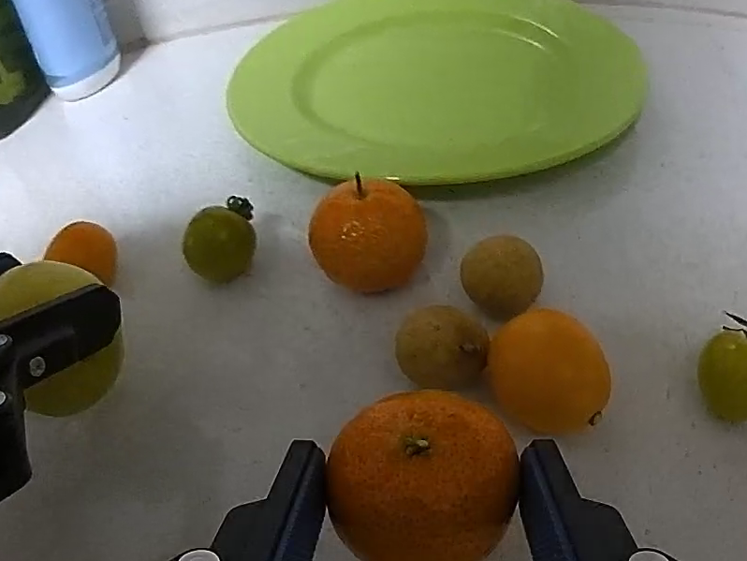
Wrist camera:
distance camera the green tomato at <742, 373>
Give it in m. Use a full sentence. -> Looking through the camera, the green tomato at <742, 373> is about 0.151 m away.
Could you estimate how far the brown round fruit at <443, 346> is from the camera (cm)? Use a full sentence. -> The brown round fruit at <443, 346> appears at a camera distance of 16.6 cm.
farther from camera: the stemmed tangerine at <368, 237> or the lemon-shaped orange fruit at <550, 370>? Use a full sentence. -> When the stemmed tangerine at <368, 237> and the lemon-shaped orange fruit at <550, 370> are compared by camera distance, the farther is the stemmed tangerine.
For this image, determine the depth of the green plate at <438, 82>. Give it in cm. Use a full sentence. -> The depth of the green plate at <438, 82> is 29.3 cm.
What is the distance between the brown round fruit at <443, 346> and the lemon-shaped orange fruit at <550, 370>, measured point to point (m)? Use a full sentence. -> The lemon-shaped orange fruit at <550, 370> lies at a distance from the brown round fruit at <443, 346> of about 0.032 m.
